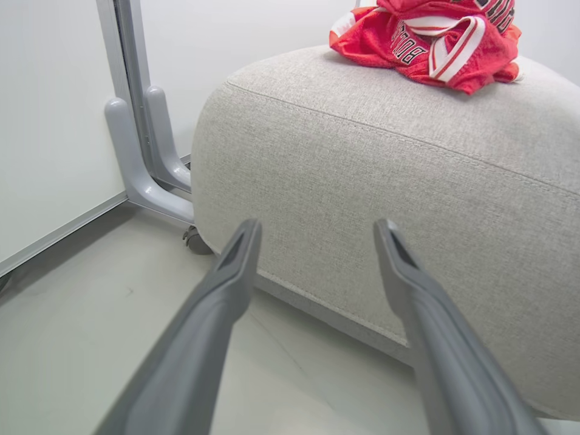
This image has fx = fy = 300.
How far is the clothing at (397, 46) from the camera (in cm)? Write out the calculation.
True span ≈ 19.2 cm
Edges: (329, 46), (517, 46)
Span in pixels = 517 − 329 = 188 px
Distance = focal length × true span / span in pixels = 300 × 19.2 / 188 = 30.6 cm
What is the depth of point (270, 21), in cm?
75.9
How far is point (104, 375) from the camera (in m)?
0.36
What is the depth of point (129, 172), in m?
0.52
